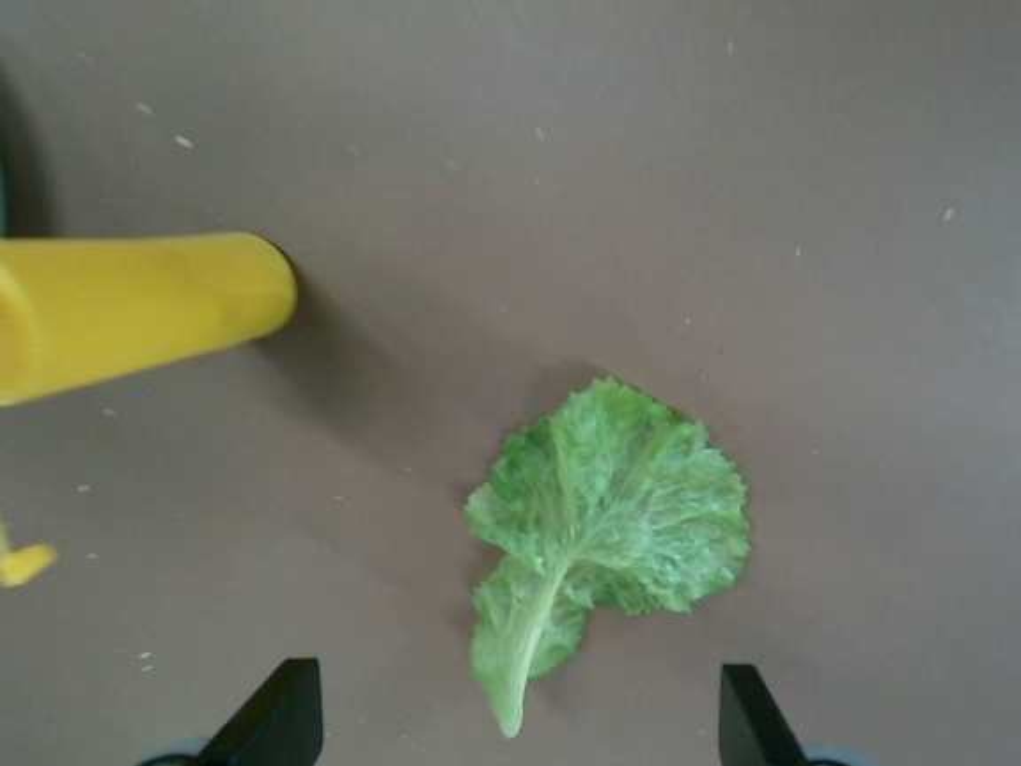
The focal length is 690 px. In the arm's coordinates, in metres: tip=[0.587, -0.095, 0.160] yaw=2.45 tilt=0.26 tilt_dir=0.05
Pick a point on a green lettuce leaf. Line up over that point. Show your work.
Green lettuce leaf: pixel (608, 504)
Going straight down, the gripper lands at: (604, 476)
Gap right in the picture ≈ 0.002 m
Gap up in the picture ≈ -0.013 m
Picture right, in the arm's axes = (cos(yaw), sin(yaw)) = (cos(2.45), sin(2.45)) = (-0.770, 0.638)
Picture up, in the arm's axes = (-sin(yaw), cos(yaw)) = (-0.638, -0.770)
Move = gap right × picture right + gap up × picture up = 0.002 × (-0.770, 0.638) + (-0.013) × (-0.638, -0.770) = (0.007, 0.011) m
Goal = tip + move = (0.587, -0.095) + (0.007, 0.011) = (0.594, -0.084) m
Distance to move = √(0.007² + 0.011²) = 0.013 m
Lined up to begin with (within 0.02 m)? 0.013 < 0.02, so yes
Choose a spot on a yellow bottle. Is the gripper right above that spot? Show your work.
Yellow bottle: pixel (93, 309)
Going straight down, the gripper lands at: (604, 476)
Gap right in the picture ≈ -0.151 m
Gap up in the picture ≈ 0.080 m
Picture right, in the arm's axes = (cos(yaw), sin(yaw)) = (cos(2.45), sin(2.45)) = (-0.770, 0.638)
Picture up, in the arm's axes = (-sin(yaw), cos(yaw)) = (-0.638, -0.770)
Move = gap right × picture right + gap up × picture up = -0.151 × (-0.770, 0.638) + 0.080 × (-0.638, -0.770) = (0.065, -0.158) m
Goal = tip + move = (0.587, -0.095) + (0.065, -0.158) = (0.652, -0.253) m
Distance to move = √(0.065² + (-0.158)²) = 0.171 m
Lined up (within 0.02 m)? 0.171 ≥ 0.02, so no
